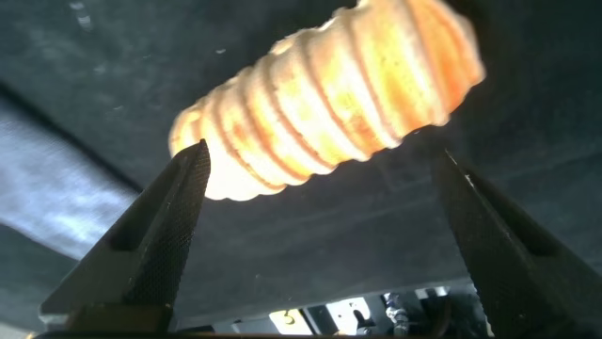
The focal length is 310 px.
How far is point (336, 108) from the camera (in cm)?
11.6
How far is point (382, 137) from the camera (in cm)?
12.7
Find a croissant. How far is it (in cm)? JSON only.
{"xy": [367, 78], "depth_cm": 10.9}
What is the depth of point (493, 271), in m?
0.089
